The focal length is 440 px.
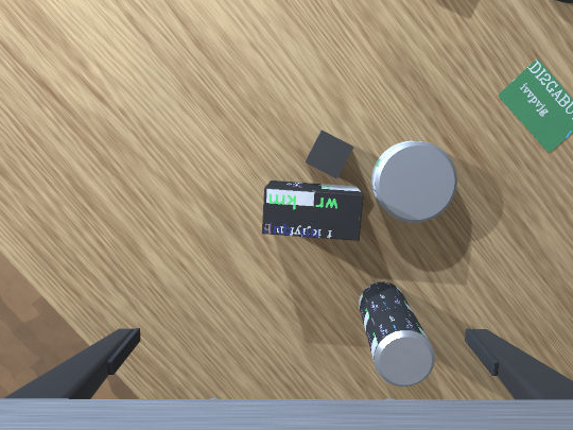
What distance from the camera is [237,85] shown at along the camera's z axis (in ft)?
1.541

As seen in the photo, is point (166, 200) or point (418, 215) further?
point (166, 200)

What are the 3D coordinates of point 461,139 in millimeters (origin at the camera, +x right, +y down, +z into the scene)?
(190, -82, 466)

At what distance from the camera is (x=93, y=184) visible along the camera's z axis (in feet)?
1.637

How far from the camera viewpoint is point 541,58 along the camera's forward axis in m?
0.446

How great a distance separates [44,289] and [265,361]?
0.906 feet

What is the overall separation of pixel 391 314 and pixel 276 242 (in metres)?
0.156

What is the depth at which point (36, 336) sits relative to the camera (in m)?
1.286

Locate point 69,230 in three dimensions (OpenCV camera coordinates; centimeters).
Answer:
(-25.0, 1.8, 51.1)

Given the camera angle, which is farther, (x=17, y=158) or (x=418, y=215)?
(x=17, y=158)

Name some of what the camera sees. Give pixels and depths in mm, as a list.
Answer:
- box [312, 210]: 418 mm
- can [395, 336]: 371 mm
- card [542, 105]: 454 mm
- cube [329, 154]: 441 mm

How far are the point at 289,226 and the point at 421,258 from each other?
172mm

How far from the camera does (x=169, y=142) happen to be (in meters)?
0.485

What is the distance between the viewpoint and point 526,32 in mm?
442

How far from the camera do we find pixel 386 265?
1.629 feet

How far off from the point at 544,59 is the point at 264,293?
39.6 centimetres

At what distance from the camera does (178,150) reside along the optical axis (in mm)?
486
